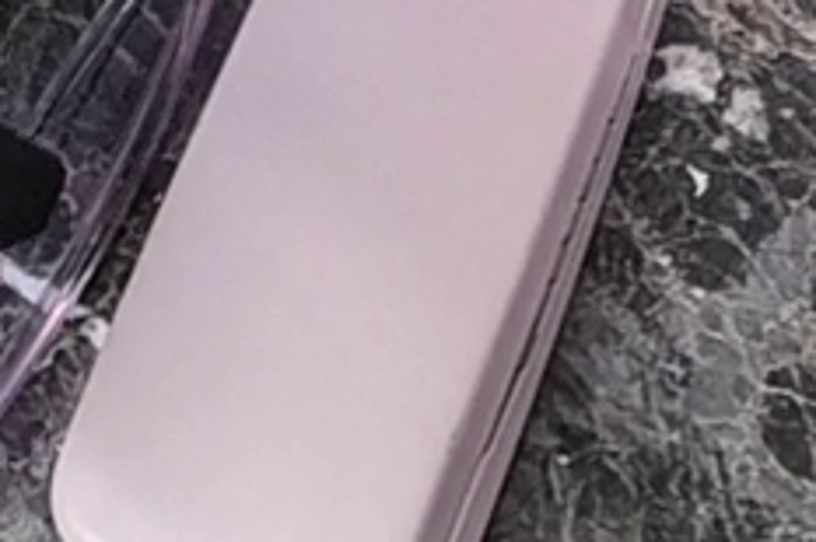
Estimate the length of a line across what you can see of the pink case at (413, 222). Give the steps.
Actual span ≈ 7.2 cm
Edge pixels: (194, 141), (571, 282)
Apparent span = sqrt((571 - 194)^2 + (282 - 141)^2) = 403 px
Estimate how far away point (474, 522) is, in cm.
19.9
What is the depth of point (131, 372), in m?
0.207
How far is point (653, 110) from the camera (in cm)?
21.9
